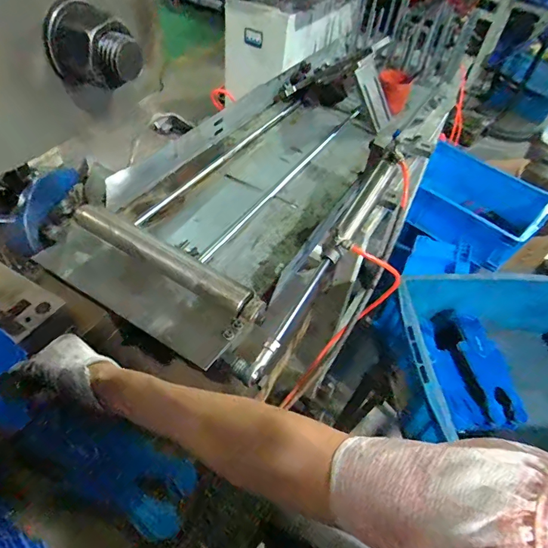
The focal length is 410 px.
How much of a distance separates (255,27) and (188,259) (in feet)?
4.735

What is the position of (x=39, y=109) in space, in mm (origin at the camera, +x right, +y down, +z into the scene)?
(-131, -92, 228)

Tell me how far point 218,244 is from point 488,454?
0.491 m

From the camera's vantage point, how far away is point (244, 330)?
20.23 inches

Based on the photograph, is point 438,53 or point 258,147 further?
point 438,53

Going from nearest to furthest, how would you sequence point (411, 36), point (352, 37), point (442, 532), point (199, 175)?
1. point (442, 532)
2. point (199, 175)
3. point (411, 36)
4. point (352, 37)

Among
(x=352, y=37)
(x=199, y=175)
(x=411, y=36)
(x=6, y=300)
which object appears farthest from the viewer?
(x=352, y=37)

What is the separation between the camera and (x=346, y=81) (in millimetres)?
901

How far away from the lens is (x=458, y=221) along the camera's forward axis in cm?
140.9

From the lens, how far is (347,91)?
91.2 centimetres

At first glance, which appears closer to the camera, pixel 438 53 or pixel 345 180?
pixel 345 180

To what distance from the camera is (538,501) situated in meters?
0.206

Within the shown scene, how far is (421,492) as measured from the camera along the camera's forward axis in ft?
0.742

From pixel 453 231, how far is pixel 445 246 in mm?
143

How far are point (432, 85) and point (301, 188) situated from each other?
154.6cm

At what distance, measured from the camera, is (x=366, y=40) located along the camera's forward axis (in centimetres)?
184.0

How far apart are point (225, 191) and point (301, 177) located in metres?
0.154

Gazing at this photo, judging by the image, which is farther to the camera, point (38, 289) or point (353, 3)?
point (353, 3)

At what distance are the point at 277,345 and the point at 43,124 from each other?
1.112ft

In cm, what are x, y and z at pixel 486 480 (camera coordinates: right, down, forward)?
(11.4, 11.1, 21.8)

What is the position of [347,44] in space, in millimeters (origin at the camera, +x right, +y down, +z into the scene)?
(353, -1107, 1970)

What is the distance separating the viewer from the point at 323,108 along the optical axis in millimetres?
963

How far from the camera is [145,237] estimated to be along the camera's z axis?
594mm
